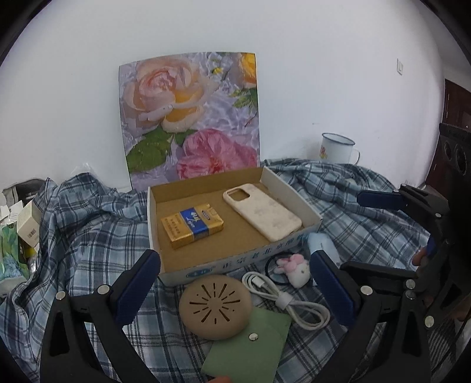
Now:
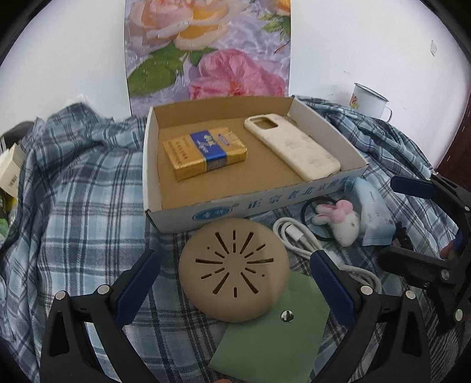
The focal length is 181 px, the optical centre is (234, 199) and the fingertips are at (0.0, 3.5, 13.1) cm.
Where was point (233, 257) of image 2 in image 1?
[214, 300]
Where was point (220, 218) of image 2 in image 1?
[205, 275]
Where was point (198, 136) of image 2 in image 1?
[186, 213]
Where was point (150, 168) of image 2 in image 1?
[153, 239]
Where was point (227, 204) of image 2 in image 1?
[208, 267]
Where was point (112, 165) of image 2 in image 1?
[122, 233]
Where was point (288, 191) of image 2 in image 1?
[251, 253]
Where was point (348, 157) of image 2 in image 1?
[307, 215]
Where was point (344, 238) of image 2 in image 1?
[295, 282]
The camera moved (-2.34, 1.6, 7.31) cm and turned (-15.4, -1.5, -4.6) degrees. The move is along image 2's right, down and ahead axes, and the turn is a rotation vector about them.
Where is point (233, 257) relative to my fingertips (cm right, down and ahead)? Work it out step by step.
Same point in image 1: (214, 300)
Lens distortion: too large to triangulate
Depth by eye: about 12.3 cm
Right of the camera: about -0.1 cm
Down from the camera: about 4.1 cm
From the fingertips = (right, down, depth) - fingertips = (-0.1, 4.1, 12.3) - (0.0, 3.5, 13.1) = (-0.1, 0.6, -0.8) cm
Is that point where the fingertips would close? yes
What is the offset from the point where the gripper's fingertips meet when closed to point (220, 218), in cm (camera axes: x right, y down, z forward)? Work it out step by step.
Same point in image 1: (205, 275)
Lens distortion: too large to triangulate
Depth by eye: about 14.6 cm
Right of the camera = (x - centre x) * depth / focal length = (220 - 234) * 14.6 / 181 = -1.1 cm
Down from the camera = (y - centre y) * depth / focal length = (218 - 199) * 14.6 / 181 = 1.5 cm
From the fingertips = (right, down, depth) - fingertips = (-1.1, 1.5, 14.6) - (0.0, 3.5, 13.1) = (-1.1, -2.0, 1.5) cm
Is that point where the fingertips would close? no
